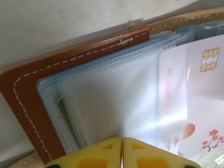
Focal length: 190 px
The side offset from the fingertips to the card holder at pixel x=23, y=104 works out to 3.4 centimetres to the left.
